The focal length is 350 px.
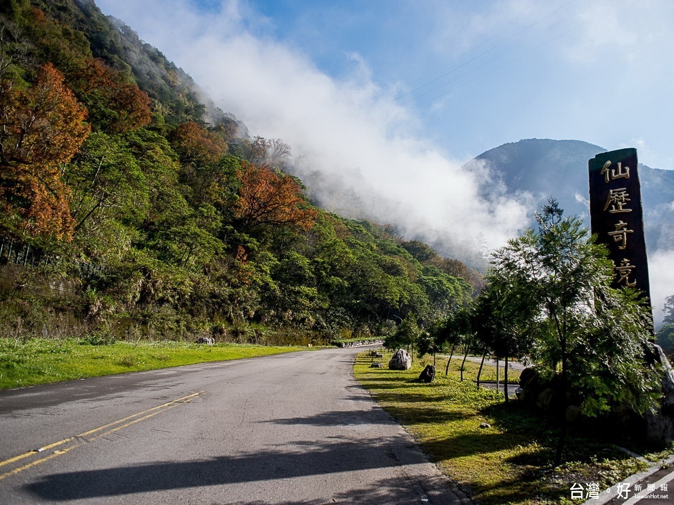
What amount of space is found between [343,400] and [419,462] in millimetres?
5851

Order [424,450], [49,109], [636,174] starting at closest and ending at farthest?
[424,450], [636,174], [49,109]

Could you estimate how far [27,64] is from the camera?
3631cm

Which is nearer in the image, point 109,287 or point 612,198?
point 612,198

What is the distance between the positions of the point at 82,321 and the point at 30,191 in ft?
28.8

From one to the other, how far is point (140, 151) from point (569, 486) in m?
45.5

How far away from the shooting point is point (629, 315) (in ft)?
22.1

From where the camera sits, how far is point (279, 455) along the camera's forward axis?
5.79 metres

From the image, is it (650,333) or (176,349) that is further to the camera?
(176,349)

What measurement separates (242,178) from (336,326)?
96.0 ft

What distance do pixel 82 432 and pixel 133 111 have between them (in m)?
49.5

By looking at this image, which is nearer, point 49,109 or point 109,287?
point 49,109

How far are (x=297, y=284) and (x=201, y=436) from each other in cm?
4924

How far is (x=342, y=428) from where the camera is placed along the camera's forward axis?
791 centimetres

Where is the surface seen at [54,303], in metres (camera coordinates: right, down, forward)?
(-17.59, 3.20, 21.95)

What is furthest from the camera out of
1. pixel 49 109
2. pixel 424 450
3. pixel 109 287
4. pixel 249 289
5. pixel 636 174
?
pixel 249 289

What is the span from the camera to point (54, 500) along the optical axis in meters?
3.73

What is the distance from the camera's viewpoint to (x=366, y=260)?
72.4m

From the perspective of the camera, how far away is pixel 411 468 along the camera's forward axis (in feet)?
18.8

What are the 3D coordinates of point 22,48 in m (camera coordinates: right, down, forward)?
(-28.91, -18.75, 32.34)

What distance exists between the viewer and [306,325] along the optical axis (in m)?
54.4

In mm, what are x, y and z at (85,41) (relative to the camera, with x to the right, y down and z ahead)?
(-38512, -32315, 53969)

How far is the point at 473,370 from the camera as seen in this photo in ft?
109
